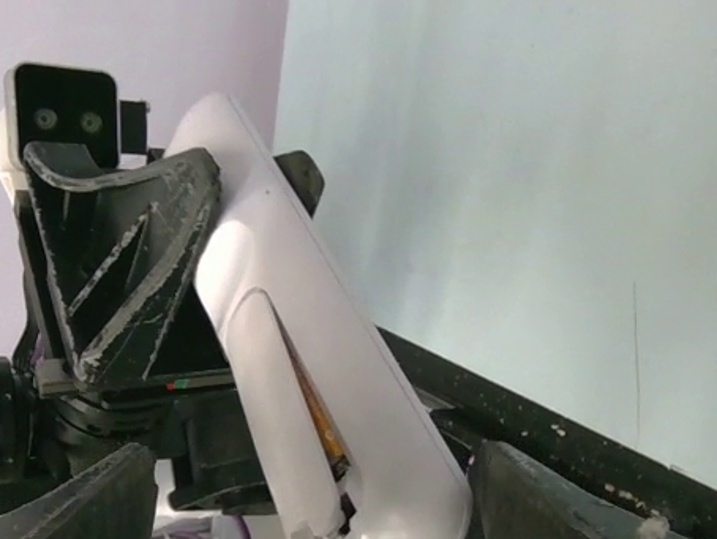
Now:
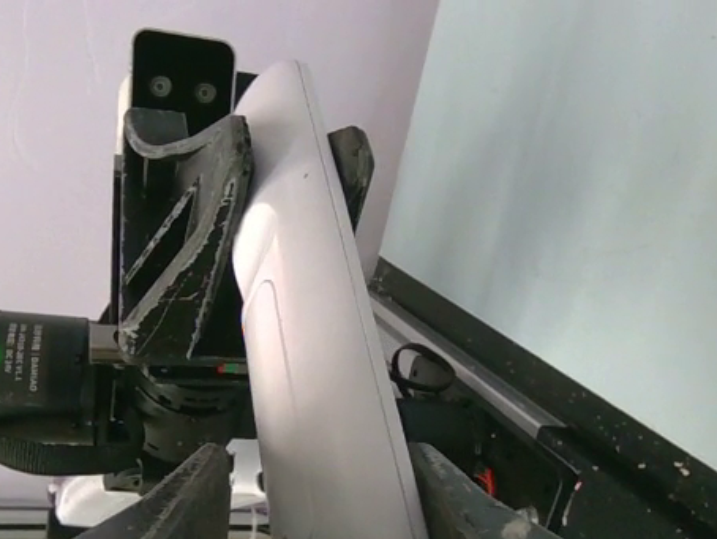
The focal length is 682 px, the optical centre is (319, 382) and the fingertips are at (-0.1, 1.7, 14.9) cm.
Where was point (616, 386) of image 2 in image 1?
[492, 363]
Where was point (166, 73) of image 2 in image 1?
[49, 105]
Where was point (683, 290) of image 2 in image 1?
[539, 271]
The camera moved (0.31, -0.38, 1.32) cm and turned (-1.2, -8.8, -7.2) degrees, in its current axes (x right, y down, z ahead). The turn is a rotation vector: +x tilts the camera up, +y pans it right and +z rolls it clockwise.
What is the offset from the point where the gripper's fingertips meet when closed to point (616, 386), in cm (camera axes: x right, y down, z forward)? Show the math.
Match in image 1: (492, 363)
Lens distortion: small
Corrected for the turn = (492, 363) rotated by (1.2, 8.8, 7.2) degrees = (611, 377)
Disparity in y = 377 - 386 = -9 px, too small to triangulate
Depth by eye ~ 35.5 cm
Right of the camera = (x - centre x) * depth / focal length = (616 - 319) * 35.5 / 682 = 15.5 cm
Down from the camera = (y - centre y) * depth / focal length = (386 - 382) * 35.5 / 682 = 0.2 cm
Offset = (right, down, depth) - fingertips = (15.5, 0.2, 35.5) - (-0.1, 1.7, 14.9) = (15.6, -1.5, 20.6) cm
Would closing now pinch that exact spot? no
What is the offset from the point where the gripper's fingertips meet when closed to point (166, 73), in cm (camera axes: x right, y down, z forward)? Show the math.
Match in image 1: (49, 105)
Lens distortion: too large to triangulate
Depth by eye ~ 27.1 cm
Right of the camera = (x - centre x) * depth / focal length = (166 - 319) * 27.1 / 682 = -6.1 cm
Down from the camera = (y - centre y) * depth / focal length = (73 - 382) * 27.1 / 682 = -12.3 cm
Offset = (right, down, depth) - fingertips = (-6.1, -12.3, 27.1) - (-0.1, 1.7, 14.9) = (-6.0, -14.0, 12.2) cm
Would closing now pinch that exact spot? no
